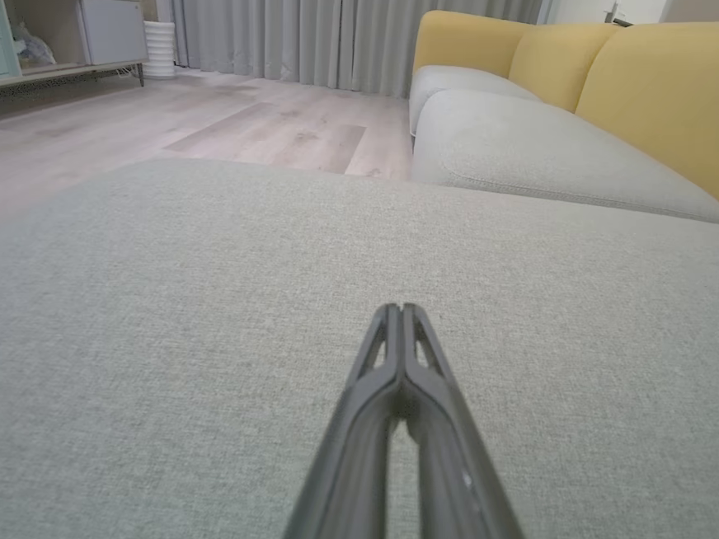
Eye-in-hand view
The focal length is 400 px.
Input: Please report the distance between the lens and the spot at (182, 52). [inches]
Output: about 140.4 inches
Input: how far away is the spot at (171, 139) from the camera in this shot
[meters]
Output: about 1.772 meters
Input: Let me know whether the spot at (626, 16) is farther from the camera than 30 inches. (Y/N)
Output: Y
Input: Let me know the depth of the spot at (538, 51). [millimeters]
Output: about 2018 millimeters
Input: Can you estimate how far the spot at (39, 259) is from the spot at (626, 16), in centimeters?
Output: about 238.5 centimeters
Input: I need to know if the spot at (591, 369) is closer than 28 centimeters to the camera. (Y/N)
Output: Y
